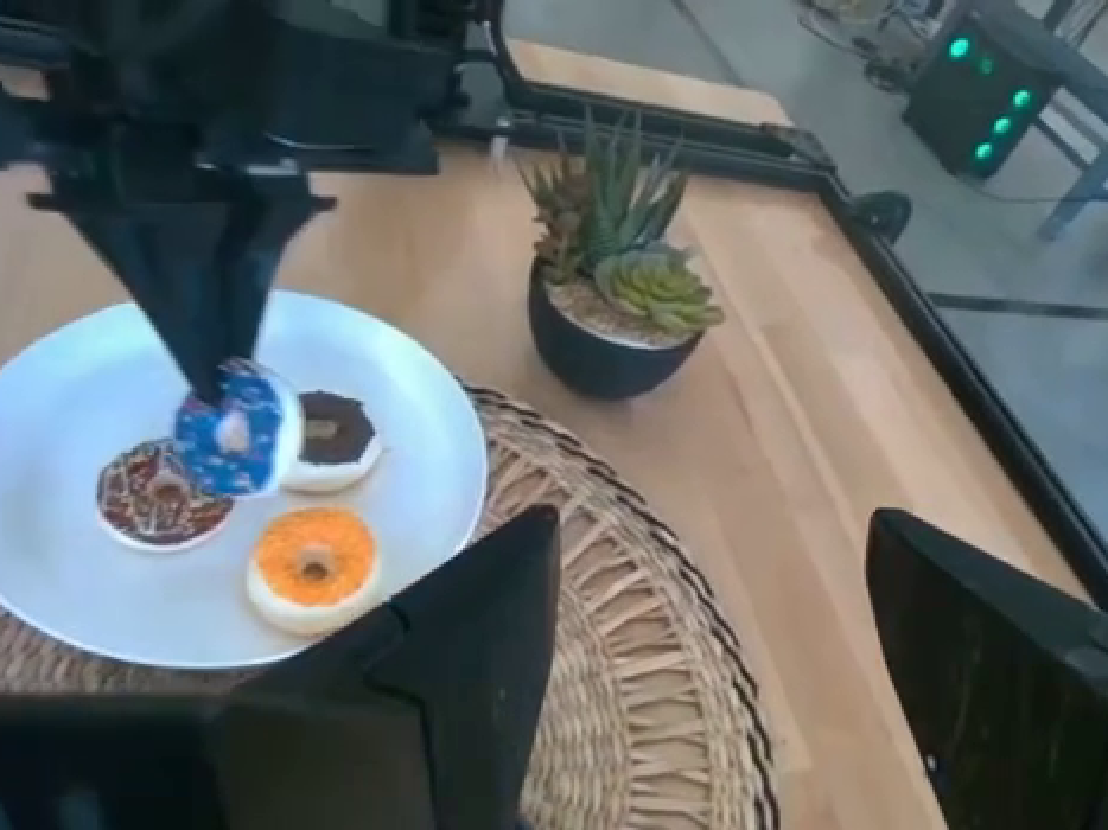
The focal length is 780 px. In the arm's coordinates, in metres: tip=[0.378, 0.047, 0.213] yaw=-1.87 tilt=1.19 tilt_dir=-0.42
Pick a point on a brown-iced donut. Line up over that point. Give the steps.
Brown-iced donut: at (153, 494)
Going straight down, the gripper lands: below the image
Gap right in the image ≈ -0.153 m
Gap up in the image ≈ 0.126 m
Image right, in the arm's axes = (cos(yaw), sin(yaw)) = (cos(-1.87), sin(-1.87)) = (-0.295, -0.956)
Image up, in the arm's axes = (-sin(yaw), cos(yaw)) = (0.956, -0.295)
Move = gap right × image right + gap up × image up = -0.153 × (-0.295, -0.956) + 0.126 × (0.956, -0.295) = (0.166, 0.109) m
Target = tip + move = (0.378, 0.047) + (0.166, 0.109) = (0.544, 0.156) m
Distance to move = √(0.166² + 0.109²) = 0.199 m
Lined up already (within 0.02 m)? 0.199 ≥ 0.02, so no
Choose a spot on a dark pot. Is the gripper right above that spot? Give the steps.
Dark pot: at (610, 359)
Going straight down, the gripper lands: below the image
Gap right in the image ≈ 0.018 m
Gap up in the image ≈ 0.253 m
Image right, in the arm's axes = (cos(yaw), sin(yaw)) = (cos(-1.87), sin(-1.87)) = (-0.295, -0.956)
Image up, in the arm's axes = (-sin(yaw), cos(yaw)) = (0.956, -0.295)
Move = gap right × image right + gap up × image up = 0.018 × (-0.295, -0.956) + 0.253 × (0.956, -0.295) = (0.237, -0.092) m
Target = tip + move = (0.378, 0.047) + (0.237, -0.092) = (0.615, -0.045) m
Distance to move = √(0.237² + (-0.092)²) = 0.254 m
Lined up (within 0.02 m)? 0.254 ≥ 0.02, so no
